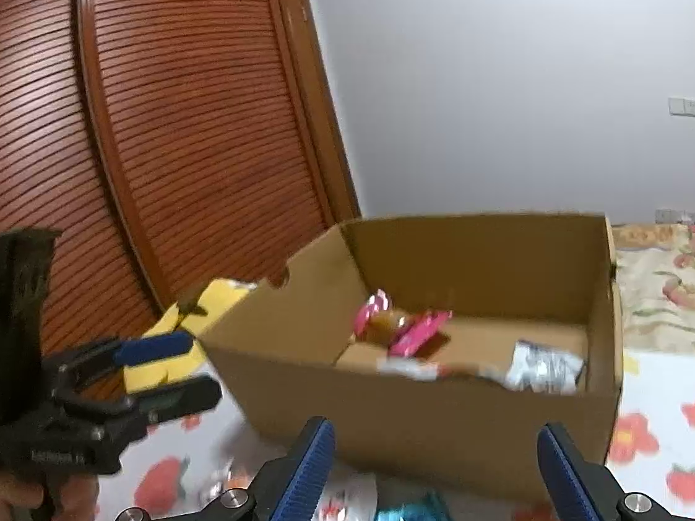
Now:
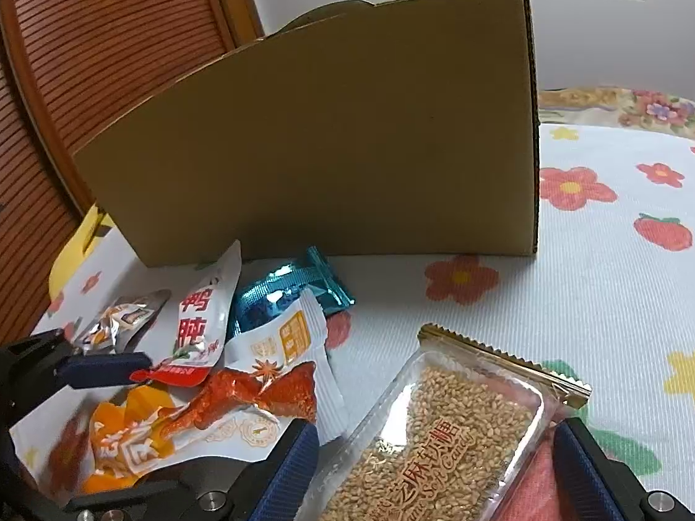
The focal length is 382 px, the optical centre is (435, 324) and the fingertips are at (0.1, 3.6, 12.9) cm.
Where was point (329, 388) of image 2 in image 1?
out of view
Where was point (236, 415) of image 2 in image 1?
out of view
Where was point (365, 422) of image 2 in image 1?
out of view
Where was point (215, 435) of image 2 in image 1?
out of view
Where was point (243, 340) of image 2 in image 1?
out of view
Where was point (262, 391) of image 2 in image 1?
out of view
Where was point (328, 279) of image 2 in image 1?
[443, 517]
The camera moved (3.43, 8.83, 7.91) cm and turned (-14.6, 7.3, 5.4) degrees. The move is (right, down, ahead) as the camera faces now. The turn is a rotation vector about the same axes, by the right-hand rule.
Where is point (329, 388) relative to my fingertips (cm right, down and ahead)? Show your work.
Match in image 1: out of view, so can't triangulate
Depth by eye ≈ 13.0 cm
Right of the camera ≈ -3.7 cm
Down from the camera ≈ 2.3 cm
From the fingertips = (right, down, depth) - fingertips = (-3.7, 2.3, 13.0) - (0.1, 3.6, 12.9) = (-3.8, -1.3, 0.1) cm
Between the fingers? maybe
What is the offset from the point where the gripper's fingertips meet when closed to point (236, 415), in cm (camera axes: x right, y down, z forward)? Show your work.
Match in image 1: out of view, so can't triangulate
Depth by eye ≈ 13.1 cm
Right of the camera ≈ -7.7 cm
Down from the camera ≈ 3.5 cm
From the fingertips = (right, down, depth) - fingertips = (-7.7, 3.5, 13.1) - (0.1, 3.6, 12.9) = (-7.8, -0.1, 0.2) cm
Between the fingers? no
